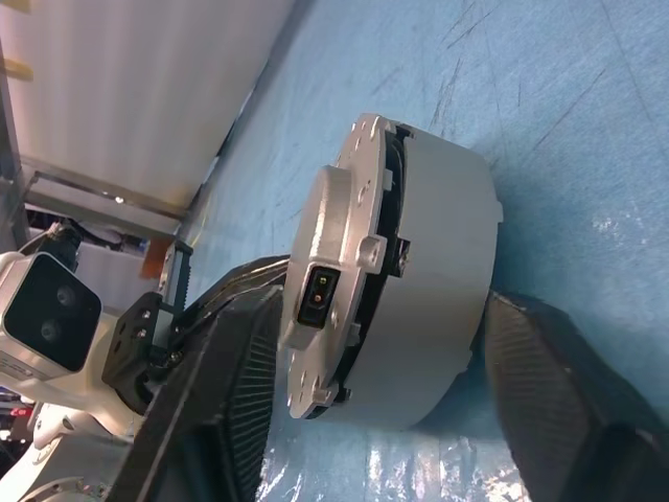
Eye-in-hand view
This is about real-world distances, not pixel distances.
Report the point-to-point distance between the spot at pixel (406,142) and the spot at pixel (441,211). 2.3 centimeters
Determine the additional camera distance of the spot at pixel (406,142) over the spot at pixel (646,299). 2.5 centimeters
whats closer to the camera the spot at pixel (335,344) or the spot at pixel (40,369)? the spot at pixel (335,344)
